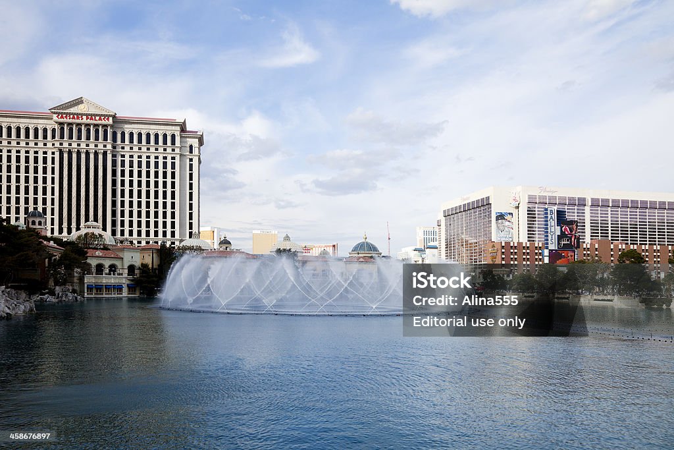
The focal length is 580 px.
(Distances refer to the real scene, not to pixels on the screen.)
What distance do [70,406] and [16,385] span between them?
558 cm

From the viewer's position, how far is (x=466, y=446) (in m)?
20.7

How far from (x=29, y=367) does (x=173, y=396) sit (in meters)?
11.0

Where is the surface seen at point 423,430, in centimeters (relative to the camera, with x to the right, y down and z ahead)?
(336, 796, 2244)

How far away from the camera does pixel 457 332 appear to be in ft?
172

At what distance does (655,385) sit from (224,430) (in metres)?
22.3

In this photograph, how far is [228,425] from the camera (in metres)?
22.7

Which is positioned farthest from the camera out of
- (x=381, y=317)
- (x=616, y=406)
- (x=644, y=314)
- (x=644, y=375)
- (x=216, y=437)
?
(x=644, y=314)

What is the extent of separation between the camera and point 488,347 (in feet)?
139

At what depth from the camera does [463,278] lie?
187 feet

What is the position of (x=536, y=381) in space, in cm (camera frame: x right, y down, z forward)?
(1057, 829, 3061)

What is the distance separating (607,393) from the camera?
1099 inches

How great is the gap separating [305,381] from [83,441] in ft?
39.9

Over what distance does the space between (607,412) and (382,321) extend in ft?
120

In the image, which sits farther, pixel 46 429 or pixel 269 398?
pixel 269 398

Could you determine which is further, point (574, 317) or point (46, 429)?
point (574, 317)

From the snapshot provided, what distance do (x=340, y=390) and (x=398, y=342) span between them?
16392 mm

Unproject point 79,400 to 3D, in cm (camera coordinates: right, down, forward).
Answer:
(-1135, 774, 2548)

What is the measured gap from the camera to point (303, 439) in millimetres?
21156

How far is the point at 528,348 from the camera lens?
139 ft

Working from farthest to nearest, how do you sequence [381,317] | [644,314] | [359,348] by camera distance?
[644,314], [381,317], [359,348]

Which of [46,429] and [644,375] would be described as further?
[644,375]

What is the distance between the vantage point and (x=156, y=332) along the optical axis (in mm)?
50375
